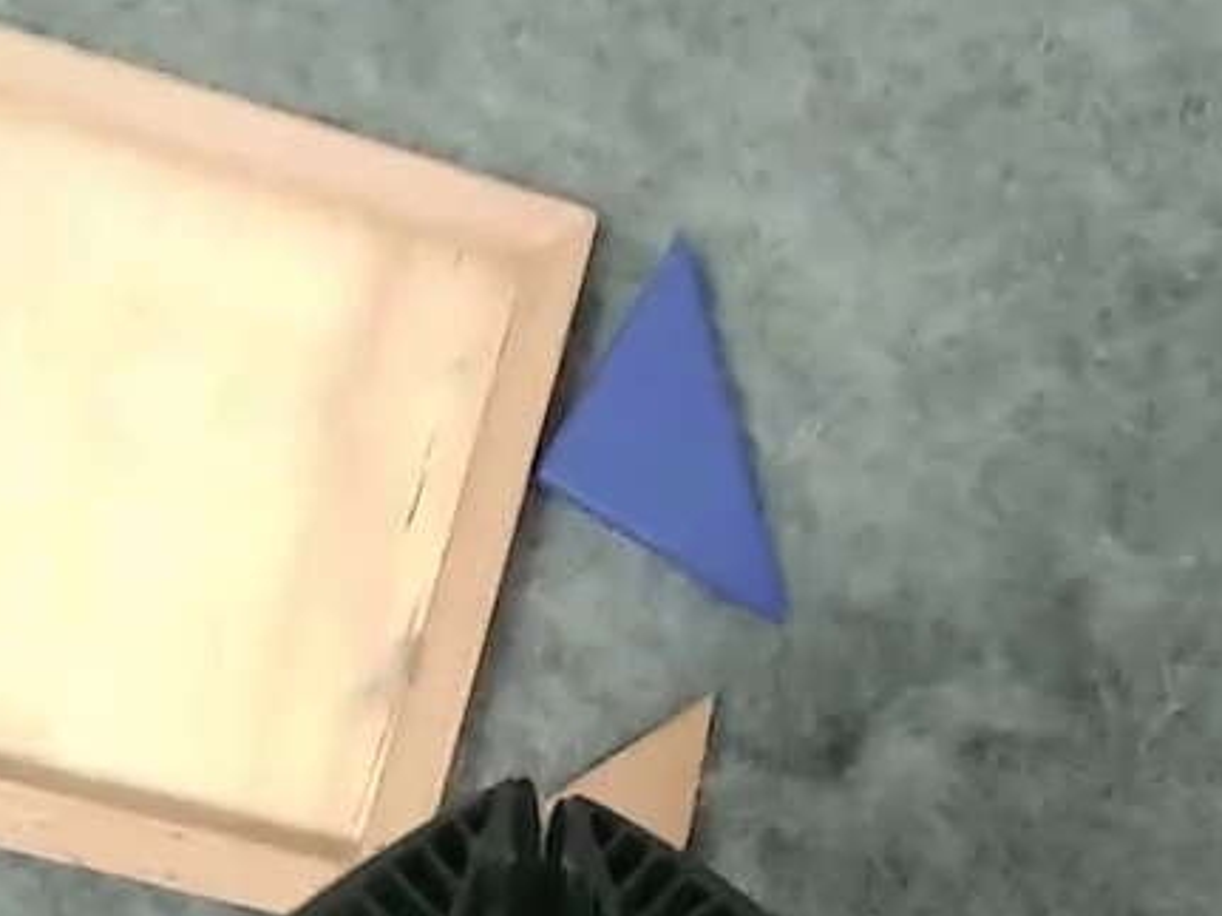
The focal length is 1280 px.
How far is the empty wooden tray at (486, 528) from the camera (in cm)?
19.9
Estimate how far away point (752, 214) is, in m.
0.224
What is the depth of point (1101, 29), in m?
0.238
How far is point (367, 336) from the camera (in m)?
0.210
